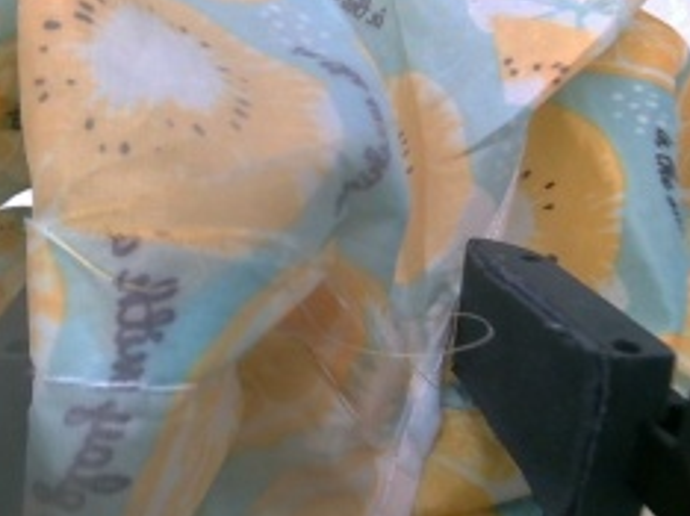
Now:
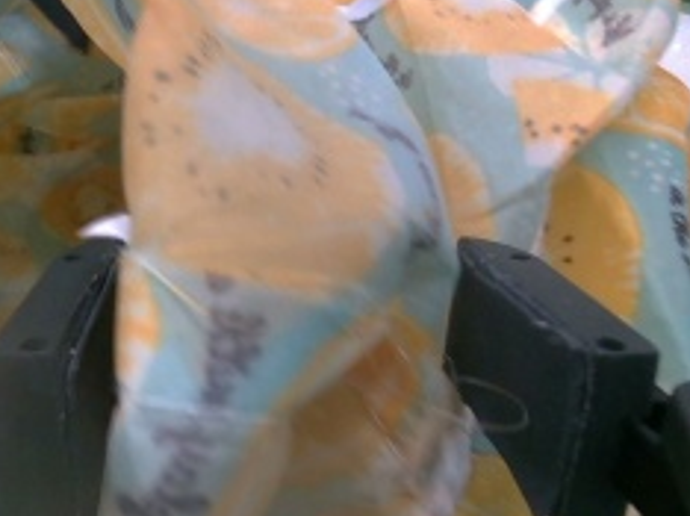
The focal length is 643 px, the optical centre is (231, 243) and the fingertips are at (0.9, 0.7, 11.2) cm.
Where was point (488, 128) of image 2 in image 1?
[465, 66]
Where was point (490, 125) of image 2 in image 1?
[468, 63]
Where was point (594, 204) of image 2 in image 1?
[576, 148]
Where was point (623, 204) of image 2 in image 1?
[606, 147]
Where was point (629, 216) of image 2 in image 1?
[612, 159]
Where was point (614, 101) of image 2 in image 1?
[597, 40]
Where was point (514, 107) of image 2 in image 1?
[493, 45]
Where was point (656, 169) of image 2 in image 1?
[641, 111]
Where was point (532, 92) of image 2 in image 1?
[512, 30]
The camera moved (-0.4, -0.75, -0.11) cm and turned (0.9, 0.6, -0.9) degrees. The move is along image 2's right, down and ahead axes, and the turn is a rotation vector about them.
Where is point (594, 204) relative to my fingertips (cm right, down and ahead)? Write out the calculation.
Same point in image 1: (576, 148)
Lens distortion: small
Without the rotation = (576, 148) rotated by (-0.9, -0.6, 0.9) degrees = (568, 164)
Shift in y = 164 - 204 = -40 px
Pixels from centre = 164 - 243 = -79 px
Depth = (focal length · move down - pixels from centre · move ahead) / shift = (643 · (-0.75) - (-79) · (-0.11)) / (-40) = (-482.25 - 8.69) / (-40) = -490.94 / (-40) = 12.3 cm
Right of the camera = (x - centre x) · depth / focal length = (594 - 231) · 12.3 / 643 = 6.9 cm
Down from the camera = (y - centre y) · depth / focal length = (204 - 243) · 12.3 / 643 = -0.7 cm
Offset = (right, down, depth) - fingertips = (6.9, -0.7, 12.3) - (0.9, 0.7, 11.2) = (6.0, -1.4, 1.1) cm
Would the fingertips close on that exact spot? no
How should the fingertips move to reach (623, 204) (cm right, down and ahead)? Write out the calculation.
Same point in image 1: (606, 147)
Lens distortion: small
Without the rotation = (606, 147) rotated by (-0.9, -0.6, 0.9) degrees = (598, 164)
Shift in y = 164 - 204 = -40 px
Pixels from centre = 164 - 243 = -79 px
Depth = (focal length · move down - pixels from centre · move ahead) / shift = (643 · (-0.75) - (-79) · (-0.11)) / (-40) = (-482.25 - 8.69) / (-40) = -490.94 / (-40) = 12.3 cm
Right of the camera = (x - centre x) · depth / focal length = (623 - 231) · 12.3 / 643 = 7.5 cm
Down from the camera = (y - centre y) · depth / focal length = (204 - 243) · 12.3 / 643 = -0.7 cm
Offset = (right, down, depth) - fingertips = (7.5, -0.7, 12.3) - (0.9, 0.7, 11.2) = (6.6, -1.4, 1.1) cm
Would the fingertips close on that exact spot? no
